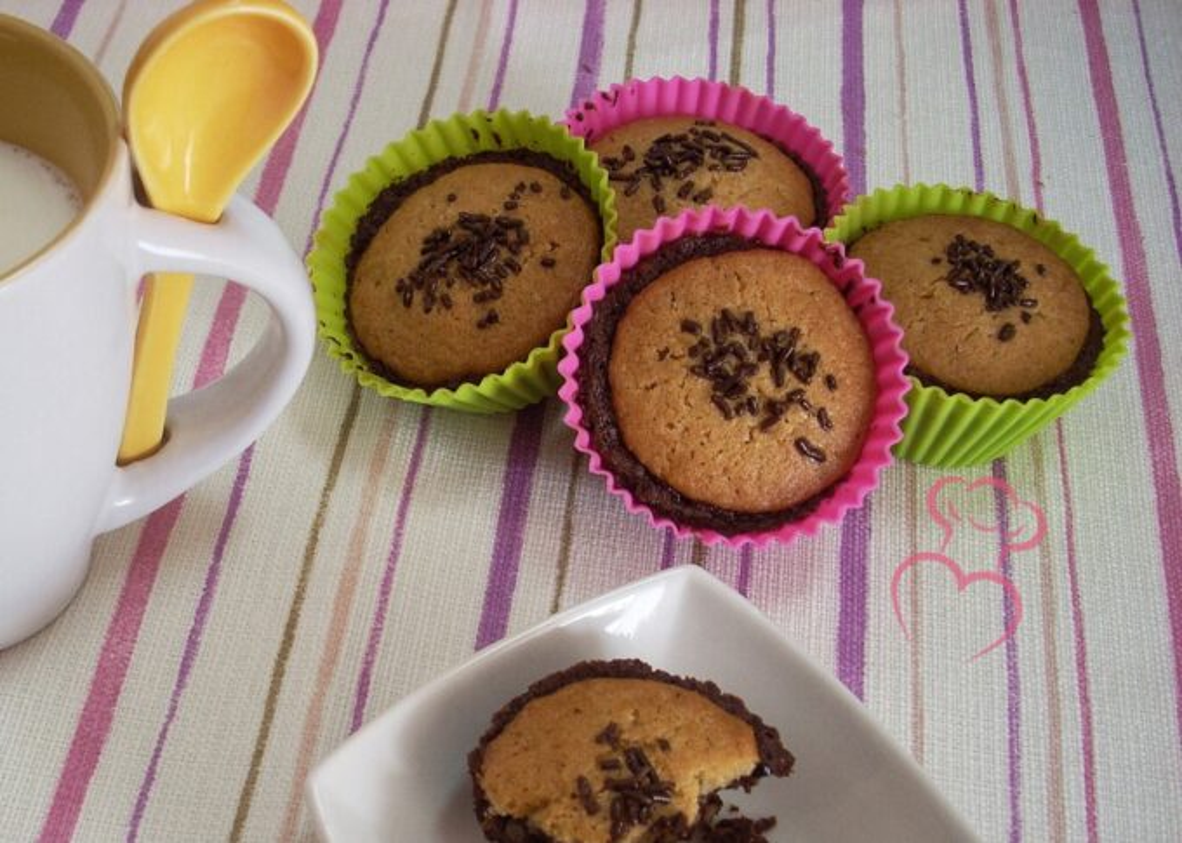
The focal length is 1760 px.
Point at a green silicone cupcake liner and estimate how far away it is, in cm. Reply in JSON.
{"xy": [419, 159], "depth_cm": 40.8}
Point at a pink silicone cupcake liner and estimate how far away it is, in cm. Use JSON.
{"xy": [854, 298], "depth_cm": 36.8}
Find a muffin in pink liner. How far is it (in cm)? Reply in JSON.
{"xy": [736, 378], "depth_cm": 35.0}
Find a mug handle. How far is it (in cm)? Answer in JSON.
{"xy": [239, 388], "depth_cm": 31.8}
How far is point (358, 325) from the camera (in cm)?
38.0
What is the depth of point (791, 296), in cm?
36.1
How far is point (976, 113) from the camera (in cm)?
43.7
